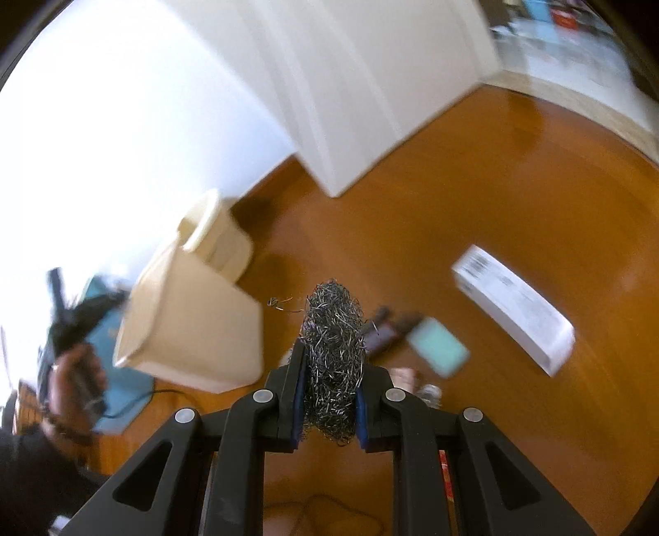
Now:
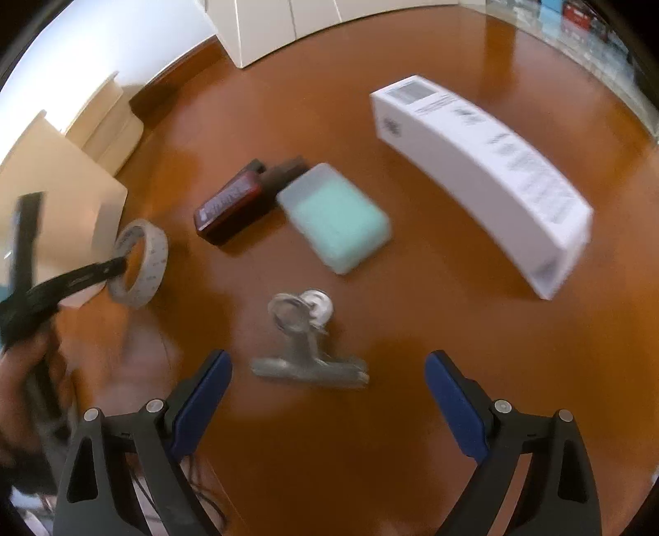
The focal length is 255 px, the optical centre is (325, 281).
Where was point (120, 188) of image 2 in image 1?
[253, 303]
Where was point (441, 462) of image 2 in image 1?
hidden
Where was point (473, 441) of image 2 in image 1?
on the gripper
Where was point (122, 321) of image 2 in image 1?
hidden
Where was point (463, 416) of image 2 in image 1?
on the gripper
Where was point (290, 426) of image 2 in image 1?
hidden
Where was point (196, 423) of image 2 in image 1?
on the gripper
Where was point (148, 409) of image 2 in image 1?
on the gripper
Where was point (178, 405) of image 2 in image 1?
on the gripper
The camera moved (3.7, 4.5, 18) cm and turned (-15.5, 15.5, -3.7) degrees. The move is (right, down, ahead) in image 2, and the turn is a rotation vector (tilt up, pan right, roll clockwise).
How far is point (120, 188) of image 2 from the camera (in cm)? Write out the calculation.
Match in image 1: (253, 303)
Lens distortion: too large to triangulate
Estimated depth ≈ 29.5 cm
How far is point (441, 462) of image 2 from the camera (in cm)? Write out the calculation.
Match in image 1: hidden, so can't triangulate
Estimated depth ≈ 11.6 cm
